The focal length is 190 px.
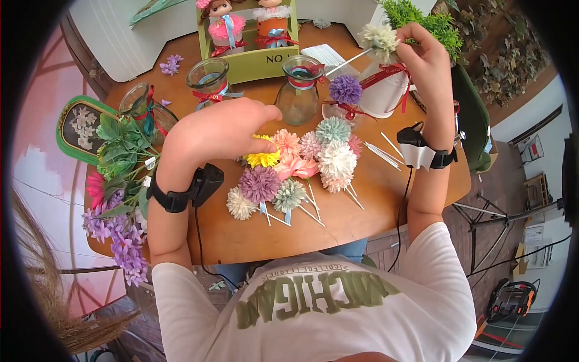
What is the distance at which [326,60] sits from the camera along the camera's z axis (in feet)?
1.423

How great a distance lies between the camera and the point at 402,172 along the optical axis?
382mm

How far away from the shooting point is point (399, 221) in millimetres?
348

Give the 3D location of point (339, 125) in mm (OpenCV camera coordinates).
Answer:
(76, -96, 308)

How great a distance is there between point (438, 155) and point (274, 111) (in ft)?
0.774

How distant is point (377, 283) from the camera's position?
216 mm

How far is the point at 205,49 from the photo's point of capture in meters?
0.283

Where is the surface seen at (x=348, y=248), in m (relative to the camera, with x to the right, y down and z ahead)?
(0.168, 0.218, 0.549)

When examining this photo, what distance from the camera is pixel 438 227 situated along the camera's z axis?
241 mm

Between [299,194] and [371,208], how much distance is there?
161 mm

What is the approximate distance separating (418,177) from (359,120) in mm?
188

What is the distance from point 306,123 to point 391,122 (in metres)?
0.255

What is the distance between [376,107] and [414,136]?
0.206 metres

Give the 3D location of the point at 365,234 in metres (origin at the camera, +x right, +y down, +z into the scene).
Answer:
(0.140, 0.109, 0.344)

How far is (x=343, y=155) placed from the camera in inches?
11.06

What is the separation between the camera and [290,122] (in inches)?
14.65

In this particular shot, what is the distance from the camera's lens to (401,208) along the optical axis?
34.5 cm
